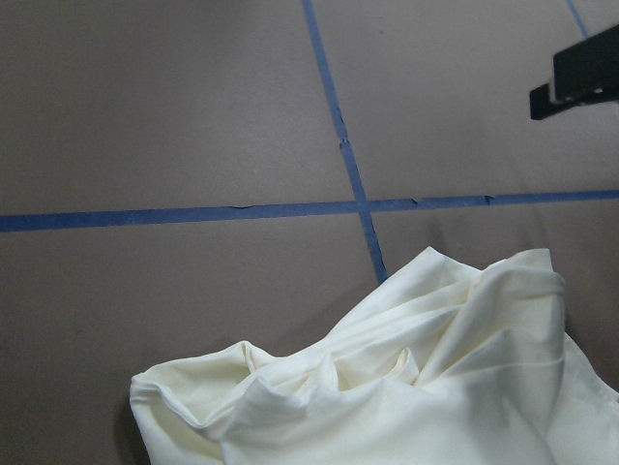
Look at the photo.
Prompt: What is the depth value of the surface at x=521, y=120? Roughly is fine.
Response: 18 inches

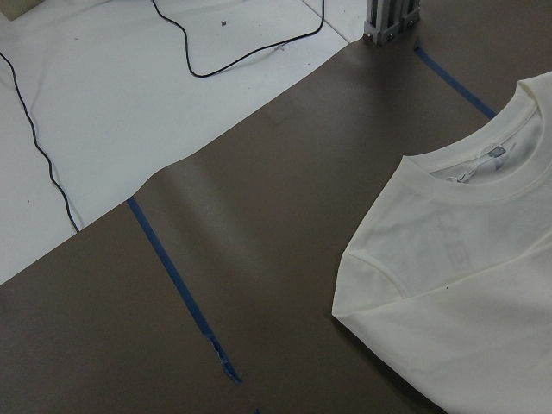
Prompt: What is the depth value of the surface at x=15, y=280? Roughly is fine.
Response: 19 inches

